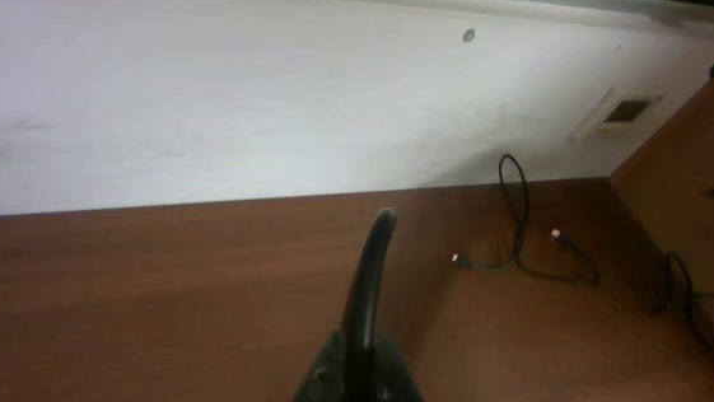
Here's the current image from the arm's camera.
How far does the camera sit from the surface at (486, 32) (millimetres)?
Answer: About 551 mm
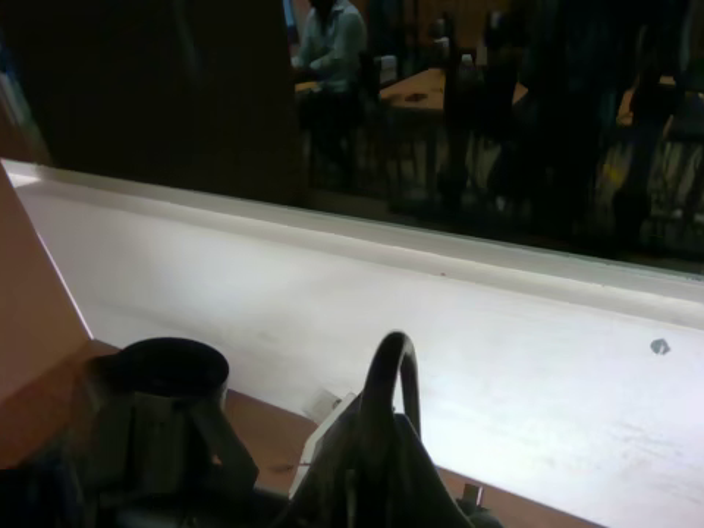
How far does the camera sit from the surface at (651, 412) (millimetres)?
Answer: About 519 mm
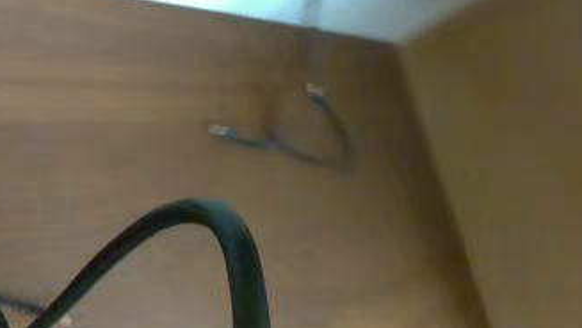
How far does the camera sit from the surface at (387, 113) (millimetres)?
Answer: About 993 mm
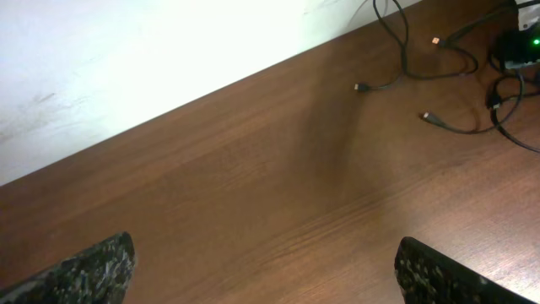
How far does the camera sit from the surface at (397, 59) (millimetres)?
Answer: About 682 mm
